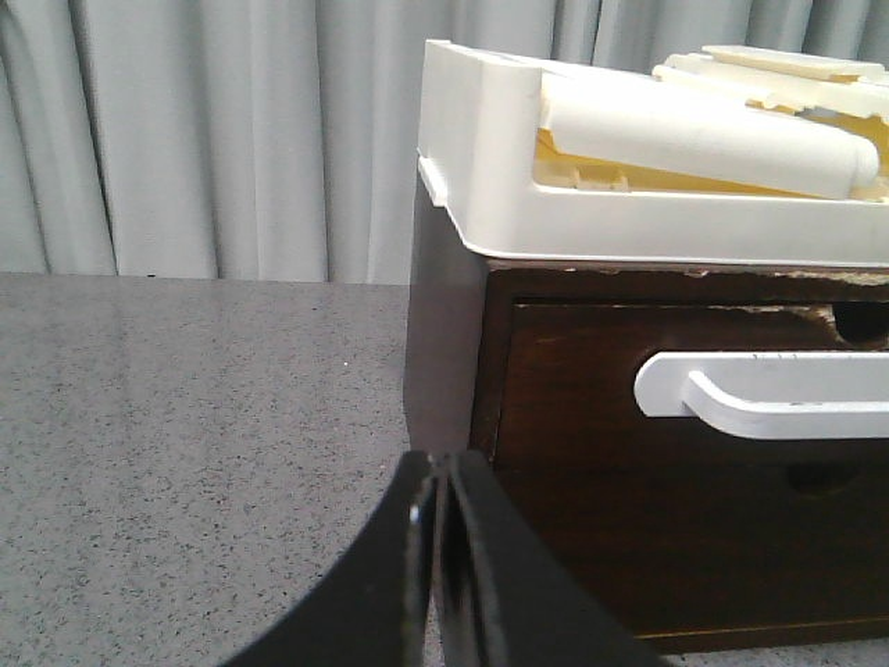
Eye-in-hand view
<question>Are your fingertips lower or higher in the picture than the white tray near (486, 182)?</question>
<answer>lower</answer>
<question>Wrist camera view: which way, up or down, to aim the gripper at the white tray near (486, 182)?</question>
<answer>up</answer>
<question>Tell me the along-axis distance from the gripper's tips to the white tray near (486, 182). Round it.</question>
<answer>~7 inches</answer>
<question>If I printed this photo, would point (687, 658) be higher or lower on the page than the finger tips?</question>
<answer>lower</answer>
